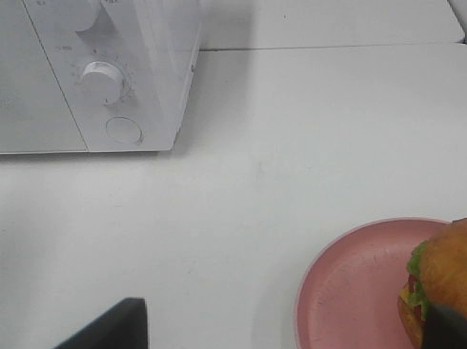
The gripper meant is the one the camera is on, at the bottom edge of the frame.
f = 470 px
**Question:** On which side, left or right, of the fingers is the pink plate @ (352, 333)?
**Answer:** right

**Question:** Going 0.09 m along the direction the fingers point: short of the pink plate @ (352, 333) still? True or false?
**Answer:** true

